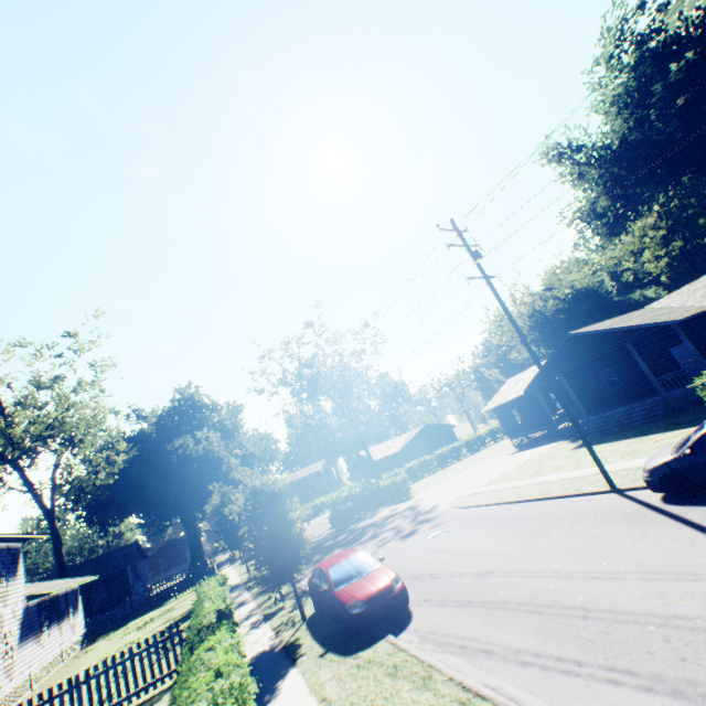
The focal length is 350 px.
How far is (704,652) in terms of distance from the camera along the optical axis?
469 cm

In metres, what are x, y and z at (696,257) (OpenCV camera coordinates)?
(54.94, -15.26, 56.44)

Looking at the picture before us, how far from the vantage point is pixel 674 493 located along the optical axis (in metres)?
9.38

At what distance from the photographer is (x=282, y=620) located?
13.0 m

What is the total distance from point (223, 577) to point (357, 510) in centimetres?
1801

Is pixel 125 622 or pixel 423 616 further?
pixel 125 622

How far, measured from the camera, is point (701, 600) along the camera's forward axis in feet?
18.3

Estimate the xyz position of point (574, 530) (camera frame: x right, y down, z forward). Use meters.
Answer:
(6.40, 5.13, 10.22)

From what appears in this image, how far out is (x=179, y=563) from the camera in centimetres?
7575

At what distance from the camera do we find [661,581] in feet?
21.0

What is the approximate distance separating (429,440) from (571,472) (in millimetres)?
42779

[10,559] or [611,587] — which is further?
[10,559]

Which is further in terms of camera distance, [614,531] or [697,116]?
[697,116]

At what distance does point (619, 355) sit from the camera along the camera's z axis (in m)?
26.5

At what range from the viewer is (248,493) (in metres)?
12.8

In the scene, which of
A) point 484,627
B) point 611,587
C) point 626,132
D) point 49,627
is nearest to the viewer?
point 611,587

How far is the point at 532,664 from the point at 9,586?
1090 inches

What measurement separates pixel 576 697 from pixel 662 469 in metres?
7.19

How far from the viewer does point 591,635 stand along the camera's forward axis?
230 inches

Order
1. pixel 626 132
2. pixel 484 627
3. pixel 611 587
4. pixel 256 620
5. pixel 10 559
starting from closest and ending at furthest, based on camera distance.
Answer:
1. pixel 611 587
2. pixel 484 627
3. pixel 256 620
4. pixel 10 559
5. pixel 626 132

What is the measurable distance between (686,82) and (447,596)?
141 feet

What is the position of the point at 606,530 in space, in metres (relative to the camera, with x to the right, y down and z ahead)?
(6.71, 4.69, 9.36)

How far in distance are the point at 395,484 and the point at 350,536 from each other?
939 centimetres
